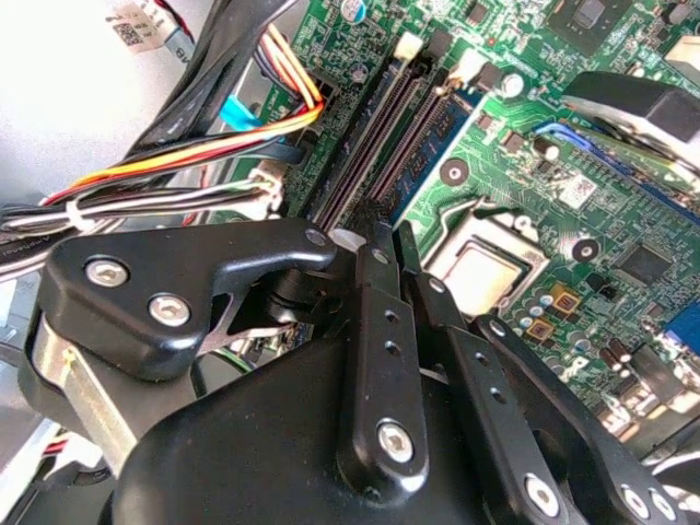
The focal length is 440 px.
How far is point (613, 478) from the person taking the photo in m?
0.082

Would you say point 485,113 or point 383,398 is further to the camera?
point 485,113

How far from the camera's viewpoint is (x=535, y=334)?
0.214 metres

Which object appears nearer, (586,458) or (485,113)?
(586,458)

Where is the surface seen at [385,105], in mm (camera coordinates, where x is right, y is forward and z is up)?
(13, 158, 56)

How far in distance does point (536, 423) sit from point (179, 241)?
0.091m

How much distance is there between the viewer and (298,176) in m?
0.181

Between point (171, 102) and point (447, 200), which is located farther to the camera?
point (447, 200)

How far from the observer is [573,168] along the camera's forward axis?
0.180 m

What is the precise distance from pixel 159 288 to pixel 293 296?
0.044m

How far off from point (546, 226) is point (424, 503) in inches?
6.21

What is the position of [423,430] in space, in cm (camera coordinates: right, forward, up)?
(1.3, 7.2, -2.9)

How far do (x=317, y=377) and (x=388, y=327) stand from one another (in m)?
0.021

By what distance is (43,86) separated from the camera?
0.580 feet

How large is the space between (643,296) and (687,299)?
22mm

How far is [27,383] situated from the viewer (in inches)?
3.25

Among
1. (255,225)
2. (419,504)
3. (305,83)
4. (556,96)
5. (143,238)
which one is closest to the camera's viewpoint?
(419,504)

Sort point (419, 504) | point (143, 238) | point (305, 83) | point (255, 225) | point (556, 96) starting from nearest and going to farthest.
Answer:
1. point (419, 504)
2. point (143, 238)
3. point (255, 225)
4. point (305, 83)
5. point (556, 96)

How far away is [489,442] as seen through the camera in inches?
2.95

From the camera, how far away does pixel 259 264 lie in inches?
3.96

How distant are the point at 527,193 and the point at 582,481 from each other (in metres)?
0.127

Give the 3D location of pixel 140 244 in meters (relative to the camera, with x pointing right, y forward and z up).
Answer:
(-0.041, 0.084, 0.003)

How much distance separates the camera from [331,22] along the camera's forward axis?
15.4cm
